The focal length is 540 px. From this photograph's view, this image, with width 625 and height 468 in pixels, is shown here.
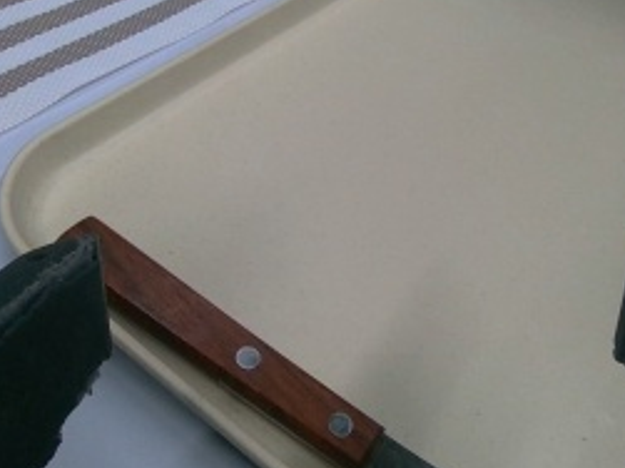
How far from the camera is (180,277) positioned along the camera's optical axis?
158 millimetres

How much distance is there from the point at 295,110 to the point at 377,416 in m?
0.119

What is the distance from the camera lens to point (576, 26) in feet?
0.969

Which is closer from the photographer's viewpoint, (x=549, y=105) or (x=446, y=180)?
(x=446, y=180)

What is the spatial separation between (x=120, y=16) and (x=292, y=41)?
7.4 centimetres

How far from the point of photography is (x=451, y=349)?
0.160 metres

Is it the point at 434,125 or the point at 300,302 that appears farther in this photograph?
the point at 434,125

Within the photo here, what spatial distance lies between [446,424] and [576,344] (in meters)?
0.054

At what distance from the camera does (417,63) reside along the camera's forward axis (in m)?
0.243

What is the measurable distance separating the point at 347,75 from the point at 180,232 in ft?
0.350

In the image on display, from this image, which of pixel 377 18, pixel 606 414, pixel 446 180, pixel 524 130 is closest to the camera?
pixel 606 414

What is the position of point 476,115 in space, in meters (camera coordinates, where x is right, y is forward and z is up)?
(0.070, 0.229, 0.051)

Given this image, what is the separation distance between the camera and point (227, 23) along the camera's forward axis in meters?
0.238

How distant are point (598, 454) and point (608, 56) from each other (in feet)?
0.718

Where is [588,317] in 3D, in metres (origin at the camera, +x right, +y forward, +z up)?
(0.090, 0.176, -0.027)

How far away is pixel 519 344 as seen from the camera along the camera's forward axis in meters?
0.165

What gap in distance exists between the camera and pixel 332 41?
0.241m

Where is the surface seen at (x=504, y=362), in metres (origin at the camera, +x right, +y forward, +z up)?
(0.057, 0.161, -0.038)

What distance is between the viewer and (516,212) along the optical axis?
0.652ft

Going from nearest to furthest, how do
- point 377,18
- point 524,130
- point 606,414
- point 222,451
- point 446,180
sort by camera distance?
point 222,451 < point 606,414 < point 446,180 < point 524,130 < point 377,18

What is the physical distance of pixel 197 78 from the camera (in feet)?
0.673

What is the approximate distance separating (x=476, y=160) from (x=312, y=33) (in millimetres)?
94
